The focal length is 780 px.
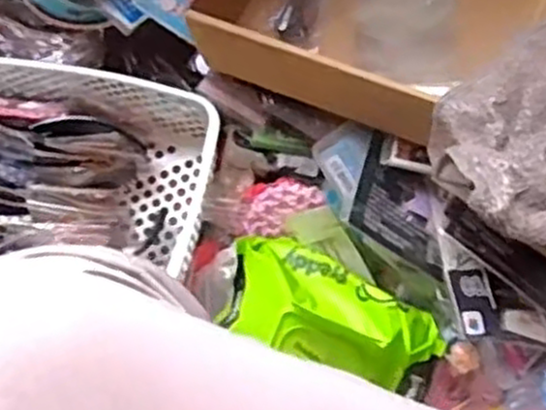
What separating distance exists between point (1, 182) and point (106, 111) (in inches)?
4.82

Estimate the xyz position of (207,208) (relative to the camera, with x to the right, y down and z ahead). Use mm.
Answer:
(-62, 2, 777)

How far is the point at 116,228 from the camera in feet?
2.626

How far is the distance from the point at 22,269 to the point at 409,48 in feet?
1.496

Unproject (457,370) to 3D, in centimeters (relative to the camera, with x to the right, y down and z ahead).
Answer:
(16.6, 14.7, 69.4)

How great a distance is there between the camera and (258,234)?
74.4 centimetres

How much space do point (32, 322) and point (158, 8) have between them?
0.469 m

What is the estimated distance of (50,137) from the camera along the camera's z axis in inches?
30.90

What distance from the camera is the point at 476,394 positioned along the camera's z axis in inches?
28.24

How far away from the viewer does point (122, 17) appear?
0.725 m

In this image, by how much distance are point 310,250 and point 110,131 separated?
9.41 inches

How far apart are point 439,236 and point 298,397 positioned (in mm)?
357

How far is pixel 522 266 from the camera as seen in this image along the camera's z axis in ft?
2.133

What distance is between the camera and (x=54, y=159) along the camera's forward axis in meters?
0.793

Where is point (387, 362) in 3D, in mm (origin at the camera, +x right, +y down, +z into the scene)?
(100, 135, 672)

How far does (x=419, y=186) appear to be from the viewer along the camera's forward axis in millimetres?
680

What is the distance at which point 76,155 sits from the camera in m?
0.791
